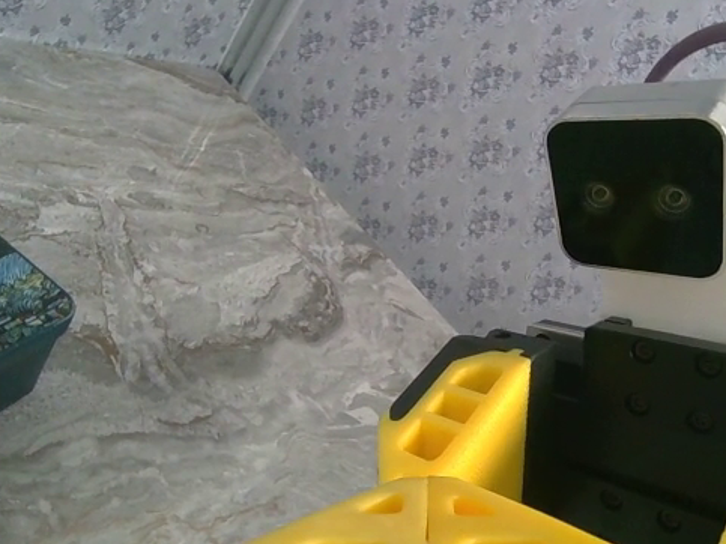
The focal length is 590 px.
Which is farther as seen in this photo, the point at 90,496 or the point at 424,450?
the point at 90,496

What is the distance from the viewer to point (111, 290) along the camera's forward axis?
17.88 inches

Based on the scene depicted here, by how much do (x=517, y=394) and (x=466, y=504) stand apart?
65 mm

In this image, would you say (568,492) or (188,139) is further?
(188,139)

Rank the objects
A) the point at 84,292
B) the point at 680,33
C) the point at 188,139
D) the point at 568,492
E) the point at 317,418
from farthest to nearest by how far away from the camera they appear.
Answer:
the point at 188,139 > the point at 680,33 > the point at 317,418 > the point at 84,292 > the point at 568,492

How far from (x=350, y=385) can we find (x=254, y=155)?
328mm

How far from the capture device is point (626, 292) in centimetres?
14.7

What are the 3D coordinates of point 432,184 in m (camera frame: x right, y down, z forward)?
(0.087, -0.110, 0.738)

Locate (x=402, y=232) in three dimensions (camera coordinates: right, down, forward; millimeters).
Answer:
(52, -51, 770)

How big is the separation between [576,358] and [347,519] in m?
0.093

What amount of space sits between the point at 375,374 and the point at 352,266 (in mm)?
155

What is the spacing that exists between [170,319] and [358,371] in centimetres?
17.9

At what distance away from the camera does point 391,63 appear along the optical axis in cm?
75.0

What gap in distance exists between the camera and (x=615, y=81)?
602 millimetres

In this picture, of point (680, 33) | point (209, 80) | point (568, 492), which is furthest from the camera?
point (209, 80)

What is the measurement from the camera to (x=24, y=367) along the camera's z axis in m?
0.332

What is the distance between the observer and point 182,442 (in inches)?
15.77

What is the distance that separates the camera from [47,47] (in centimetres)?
62.6

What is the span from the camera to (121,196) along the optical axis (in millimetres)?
533

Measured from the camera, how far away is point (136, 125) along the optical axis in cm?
62.1

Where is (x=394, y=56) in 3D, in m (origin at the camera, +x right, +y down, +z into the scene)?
(0.041, -0.271, 0.747)

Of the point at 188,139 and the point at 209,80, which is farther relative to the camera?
the point at 209,80

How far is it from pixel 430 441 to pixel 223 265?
444 millimetres
